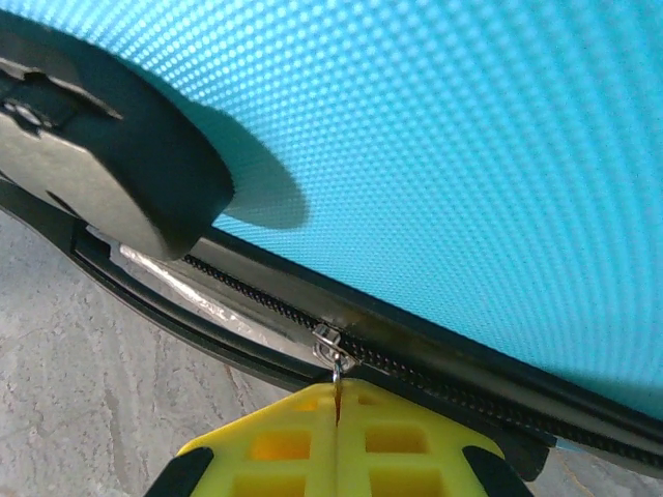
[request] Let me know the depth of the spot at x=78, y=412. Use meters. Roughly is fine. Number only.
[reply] 0.19
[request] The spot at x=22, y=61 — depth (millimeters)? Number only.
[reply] 48
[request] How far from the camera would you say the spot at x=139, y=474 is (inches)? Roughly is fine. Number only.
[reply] 7
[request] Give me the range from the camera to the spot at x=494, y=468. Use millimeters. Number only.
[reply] 57
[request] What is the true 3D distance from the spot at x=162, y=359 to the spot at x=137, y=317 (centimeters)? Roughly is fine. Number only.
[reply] 3
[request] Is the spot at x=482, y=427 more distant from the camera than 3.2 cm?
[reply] yes
